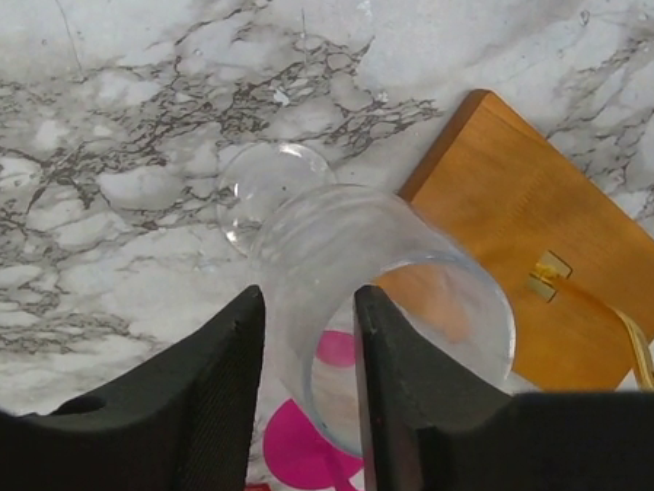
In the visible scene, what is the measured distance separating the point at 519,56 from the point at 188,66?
0.182 meters

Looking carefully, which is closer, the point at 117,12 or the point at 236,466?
the point at 236,466

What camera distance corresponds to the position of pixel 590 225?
13.41 inches

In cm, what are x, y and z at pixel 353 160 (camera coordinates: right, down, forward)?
(1.4, -4.6, 31.0)

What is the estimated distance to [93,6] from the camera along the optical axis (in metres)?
0.256

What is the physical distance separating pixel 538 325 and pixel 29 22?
12.59 inches

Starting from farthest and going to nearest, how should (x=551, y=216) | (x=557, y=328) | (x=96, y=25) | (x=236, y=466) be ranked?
(x=557, y=328), (x=551, y=216), (x=96, y=25), (x=236, y=466)

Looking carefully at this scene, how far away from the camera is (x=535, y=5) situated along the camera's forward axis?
31.1cm

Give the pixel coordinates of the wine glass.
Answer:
[427,292]

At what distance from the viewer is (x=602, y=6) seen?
1.056 ft

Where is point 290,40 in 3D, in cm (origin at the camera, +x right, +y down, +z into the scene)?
(-1.8, -10.3, 28.3)

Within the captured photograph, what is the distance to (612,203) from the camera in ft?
1.116

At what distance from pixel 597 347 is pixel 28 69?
36.4cm

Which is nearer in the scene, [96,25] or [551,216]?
[96,25]

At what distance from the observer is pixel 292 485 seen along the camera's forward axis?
0.359 metres

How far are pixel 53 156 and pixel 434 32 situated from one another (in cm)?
20.3

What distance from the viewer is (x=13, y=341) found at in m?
0.291

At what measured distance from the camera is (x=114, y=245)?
290mm
